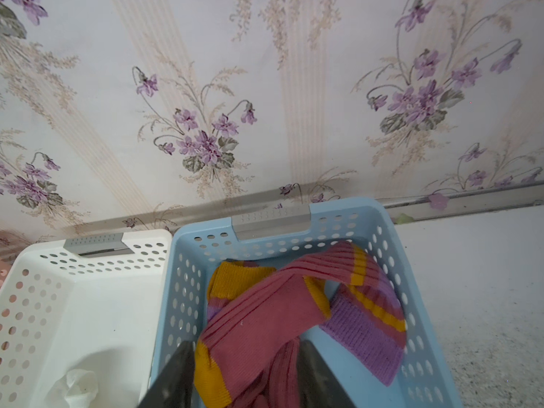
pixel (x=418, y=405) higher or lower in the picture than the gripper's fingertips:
lower
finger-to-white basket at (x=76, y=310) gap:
342mm
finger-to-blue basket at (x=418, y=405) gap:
192mm
